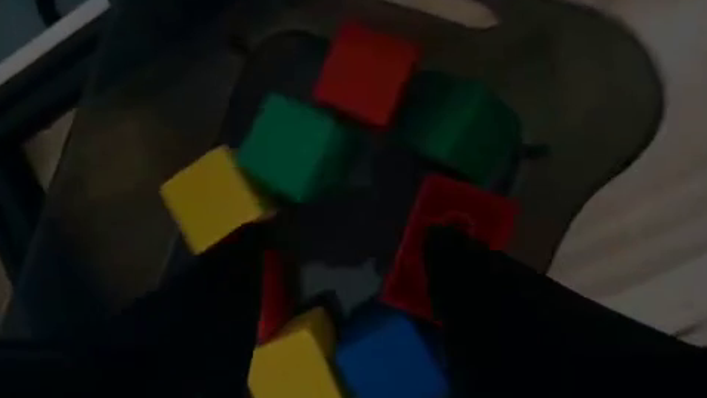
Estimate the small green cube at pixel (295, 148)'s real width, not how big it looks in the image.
3.7 centimetres.
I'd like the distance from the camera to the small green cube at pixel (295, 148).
16.5 centimetres.
